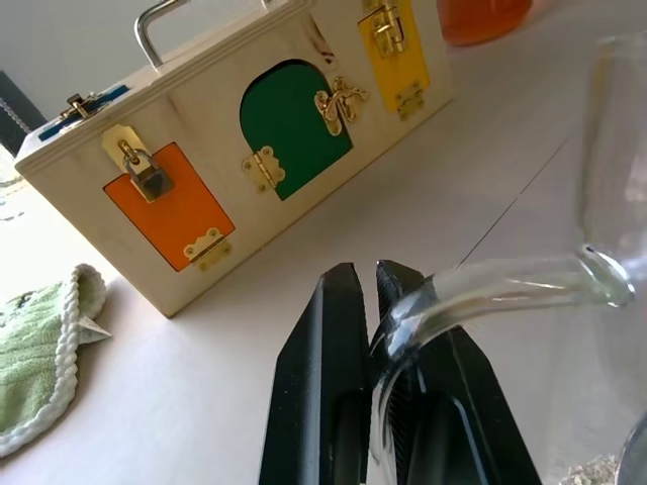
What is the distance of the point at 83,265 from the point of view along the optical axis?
32.4 centimetres

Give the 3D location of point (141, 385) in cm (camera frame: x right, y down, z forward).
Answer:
(-11.0, 8.5, 23.5)

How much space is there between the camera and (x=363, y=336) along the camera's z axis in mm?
66

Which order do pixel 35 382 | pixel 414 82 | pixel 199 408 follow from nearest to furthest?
pixel 199 408 < pixel 35 382 < pixel 414 82

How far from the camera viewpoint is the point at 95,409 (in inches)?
9.22

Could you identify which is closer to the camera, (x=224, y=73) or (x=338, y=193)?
(x=224, y=73)

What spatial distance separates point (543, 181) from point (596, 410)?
0.14 metres

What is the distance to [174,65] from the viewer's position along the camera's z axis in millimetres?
222

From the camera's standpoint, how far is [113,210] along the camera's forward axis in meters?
0.23

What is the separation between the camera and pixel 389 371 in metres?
0.07

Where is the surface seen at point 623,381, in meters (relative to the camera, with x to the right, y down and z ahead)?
(0.097, 0.045, 0.128)

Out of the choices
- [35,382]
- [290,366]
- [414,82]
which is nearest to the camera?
[290,366]

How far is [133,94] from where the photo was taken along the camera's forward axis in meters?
0.21

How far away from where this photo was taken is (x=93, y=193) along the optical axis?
0.22 m

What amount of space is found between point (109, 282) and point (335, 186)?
215 millimetres

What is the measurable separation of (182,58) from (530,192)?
0.706 feet

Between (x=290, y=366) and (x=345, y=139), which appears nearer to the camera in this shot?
(x=290, y=366)

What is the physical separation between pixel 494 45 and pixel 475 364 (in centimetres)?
40.9

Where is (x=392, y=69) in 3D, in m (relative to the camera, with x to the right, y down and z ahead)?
(0.049, -0.129, 0.292)

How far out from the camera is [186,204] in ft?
0.81

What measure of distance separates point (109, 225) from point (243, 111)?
0.340 ft

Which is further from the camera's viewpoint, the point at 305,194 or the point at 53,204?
the point at 305,194

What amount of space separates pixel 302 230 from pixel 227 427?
0.14m
